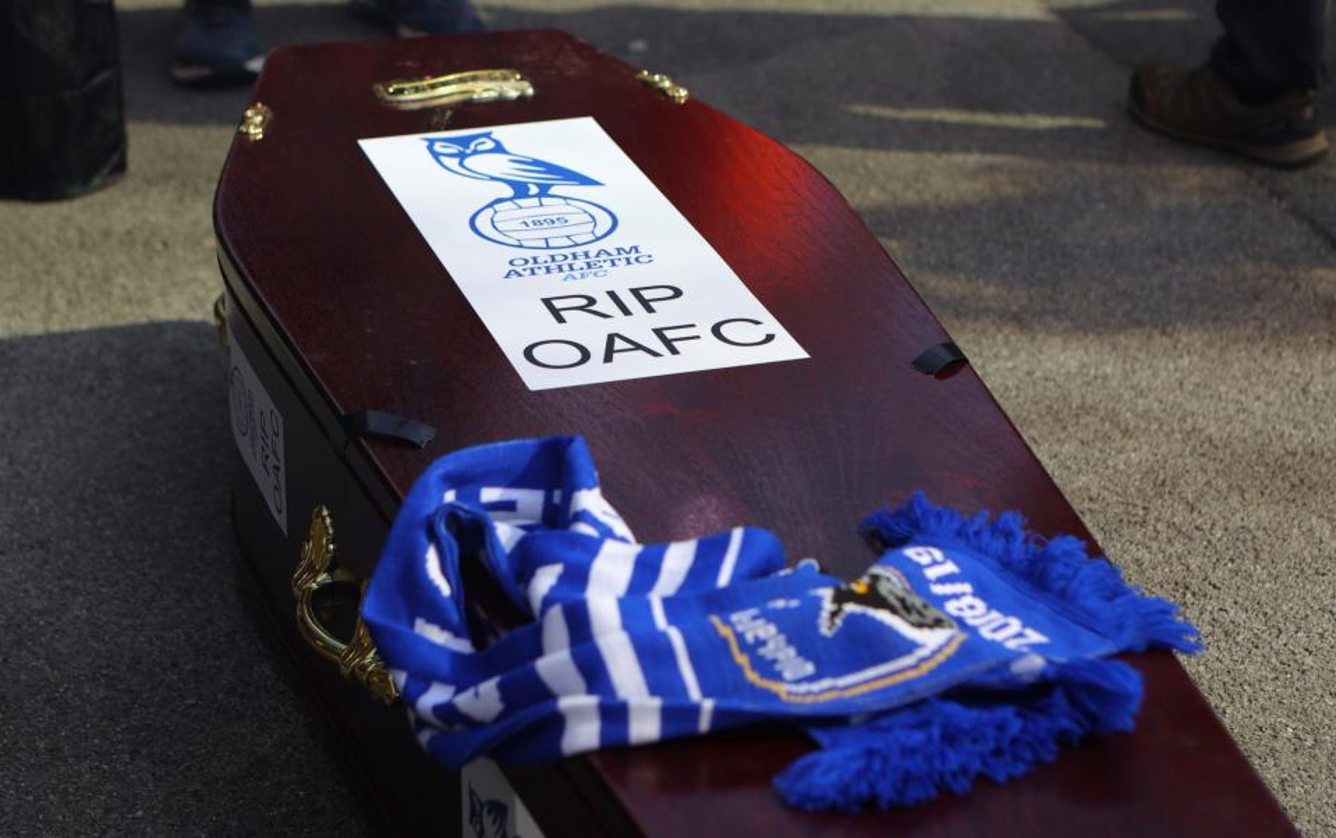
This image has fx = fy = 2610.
**Question:** How far is the brown leather shoe @ <1226, 116> from me, looking through this camera? Tell me briefly.
**Answer:** The depth is 3.70 metres.

**Question:** what is distance between the white paper sign @ <576, 255> and the brown leather shoe @ <1226, 116>
Tell me briefly.
**Answer:** My estimate is 1.56 metres.

**Question:** is the gold coffin handle @ <316, 634> further away than 1.3 metres from cam
Answer yes or no.
**Answer:** yes

**Question:** the depth at the white paper sign @ <576, 255>? Tell me briefly.
**Answer:** 2.44 metres from the camera.

**Question:** Is it more than 4 metres from the camera to the point at <1223, 535>? Answer yes or no.
**Answer:** no

**Question:** I want to know how far the point at <556, 148> is from the camera. Tell me briefly.
**Answer:** Depth: 2.66 metres.

**Question:** What's the z-distance of the point at <1306, 387> from the camera? Tell me briefly.
**Answer:** About 3.07 metres from the camera.

